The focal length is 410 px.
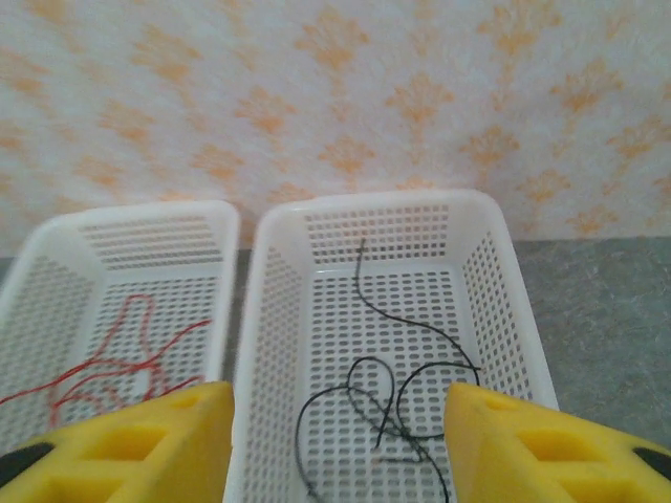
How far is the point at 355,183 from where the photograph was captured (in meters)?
0.461

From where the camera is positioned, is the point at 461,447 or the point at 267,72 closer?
the point at 461,447

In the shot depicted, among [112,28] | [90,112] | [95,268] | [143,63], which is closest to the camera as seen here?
[112,28]

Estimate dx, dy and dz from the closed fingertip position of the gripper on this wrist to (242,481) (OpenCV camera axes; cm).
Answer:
(-7.8, 15.2, 23.3)

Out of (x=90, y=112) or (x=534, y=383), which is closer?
(x=534, y=383)

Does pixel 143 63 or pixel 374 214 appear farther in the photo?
pixel 374 214

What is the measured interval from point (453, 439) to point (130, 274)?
22.25 inches

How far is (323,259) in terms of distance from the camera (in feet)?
1.708

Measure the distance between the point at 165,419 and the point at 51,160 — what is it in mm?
492

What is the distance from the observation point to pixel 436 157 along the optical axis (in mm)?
424

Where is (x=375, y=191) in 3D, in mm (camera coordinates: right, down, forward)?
(41, -65, 469)

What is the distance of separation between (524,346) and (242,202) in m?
0.342

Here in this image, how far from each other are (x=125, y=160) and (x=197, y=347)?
0.230 m

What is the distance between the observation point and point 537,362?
0.341 m

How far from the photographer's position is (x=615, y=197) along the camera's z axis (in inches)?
18.06

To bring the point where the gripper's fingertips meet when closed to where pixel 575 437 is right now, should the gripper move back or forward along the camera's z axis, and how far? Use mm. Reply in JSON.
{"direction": "back", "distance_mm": 25}

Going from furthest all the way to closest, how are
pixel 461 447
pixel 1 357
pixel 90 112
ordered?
1. pixel 1 357
2. pixel 90 112
3. pixel 461 447

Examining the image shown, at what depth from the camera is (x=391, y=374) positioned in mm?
443

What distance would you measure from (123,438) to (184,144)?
398 millimetres

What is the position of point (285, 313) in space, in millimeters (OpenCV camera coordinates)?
(-60, 73, 458)

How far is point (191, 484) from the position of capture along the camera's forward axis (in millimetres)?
68

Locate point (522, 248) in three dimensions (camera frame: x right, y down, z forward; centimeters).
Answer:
(23.3, 0.1, 52.1)

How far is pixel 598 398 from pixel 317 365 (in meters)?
0.295

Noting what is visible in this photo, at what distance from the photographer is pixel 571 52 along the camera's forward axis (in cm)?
32.3

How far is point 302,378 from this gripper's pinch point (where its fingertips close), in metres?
0.380

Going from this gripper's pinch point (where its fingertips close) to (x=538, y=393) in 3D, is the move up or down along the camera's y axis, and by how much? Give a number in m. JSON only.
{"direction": "down", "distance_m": 0.083}

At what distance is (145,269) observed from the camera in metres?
0.557
